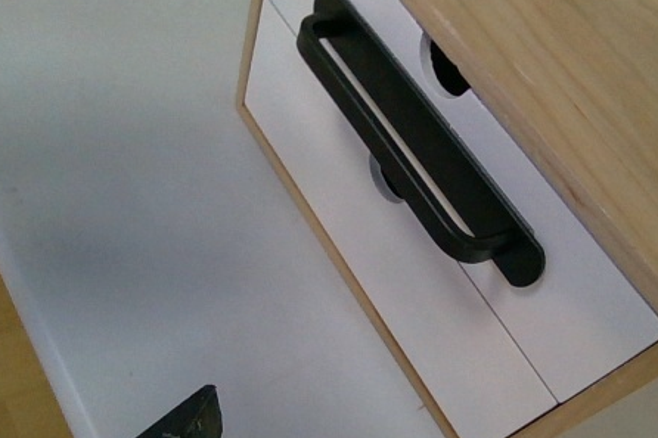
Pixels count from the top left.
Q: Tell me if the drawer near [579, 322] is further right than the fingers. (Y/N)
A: Y
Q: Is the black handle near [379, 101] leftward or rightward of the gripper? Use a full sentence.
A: The lateral correction needed for the black handle near [379, 101] is to the left.
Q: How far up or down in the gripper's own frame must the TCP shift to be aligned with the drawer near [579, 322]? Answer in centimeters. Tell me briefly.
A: It's 8 centimeters down.
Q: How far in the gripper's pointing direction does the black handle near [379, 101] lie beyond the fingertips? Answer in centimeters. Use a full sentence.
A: The remaining forward travel before the fingers are even with the black handle near [379, 101] is 23 centimeters.
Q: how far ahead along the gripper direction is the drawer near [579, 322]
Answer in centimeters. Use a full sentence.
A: The forward distance from the fingertips along the approach axis to the drawer near [579, 322] is 14 centimeters.
